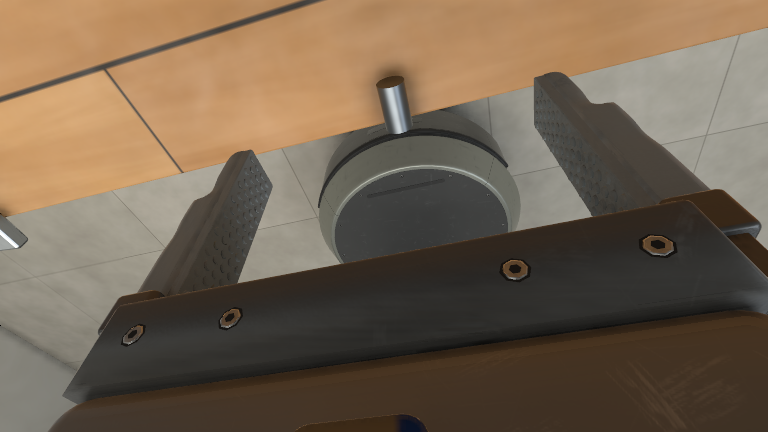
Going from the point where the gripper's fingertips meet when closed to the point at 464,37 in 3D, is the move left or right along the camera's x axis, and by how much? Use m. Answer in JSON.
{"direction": "right", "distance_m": 0.041}

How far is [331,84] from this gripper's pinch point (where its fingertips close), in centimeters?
8.6

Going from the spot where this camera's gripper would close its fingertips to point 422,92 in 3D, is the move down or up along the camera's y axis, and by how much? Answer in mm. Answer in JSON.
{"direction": "up", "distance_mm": 41}

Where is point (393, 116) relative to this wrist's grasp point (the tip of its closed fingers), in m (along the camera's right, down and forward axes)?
(0.003, -0.025, 0.063)

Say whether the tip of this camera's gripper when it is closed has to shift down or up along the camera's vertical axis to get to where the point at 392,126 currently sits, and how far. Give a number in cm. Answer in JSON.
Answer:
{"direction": "up", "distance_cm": 2.0}

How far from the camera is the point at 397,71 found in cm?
21.1

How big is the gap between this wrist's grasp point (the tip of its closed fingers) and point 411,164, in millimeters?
702

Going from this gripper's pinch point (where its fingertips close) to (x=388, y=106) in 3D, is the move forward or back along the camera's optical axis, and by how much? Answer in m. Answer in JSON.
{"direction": "forward", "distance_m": 0.059}

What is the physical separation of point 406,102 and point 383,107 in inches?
0.52

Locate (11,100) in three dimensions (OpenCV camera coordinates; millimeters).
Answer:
(-222, -69, 222)

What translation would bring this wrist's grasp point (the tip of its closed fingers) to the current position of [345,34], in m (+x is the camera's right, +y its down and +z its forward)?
(-0.023, -0.065, 0.049)

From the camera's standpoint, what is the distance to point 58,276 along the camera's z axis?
1484 mm

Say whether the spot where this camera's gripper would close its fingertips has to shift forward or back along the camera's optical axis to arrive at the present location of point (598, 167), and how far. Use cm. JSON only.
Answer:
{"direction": "back", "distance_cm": 5.5}

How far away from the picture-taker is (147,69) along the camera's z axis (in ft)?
0.689

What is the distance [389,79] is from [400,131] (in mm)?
29

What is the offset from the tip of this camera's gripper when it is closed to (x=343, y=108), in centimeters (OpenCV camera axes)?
(-2.7, -3.3, 7.6)

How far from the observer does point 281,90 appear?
218mm

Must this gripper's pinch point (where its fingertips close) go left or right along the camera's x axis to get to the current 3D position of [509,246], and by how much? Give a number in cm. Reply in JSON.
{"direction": "right", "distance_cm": 1.9}

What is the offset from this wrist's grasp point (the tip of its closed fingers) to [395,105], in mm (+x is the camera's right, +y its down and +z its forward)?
(4, -30, 58)

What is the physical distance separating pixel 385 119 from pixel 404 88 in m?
0.021
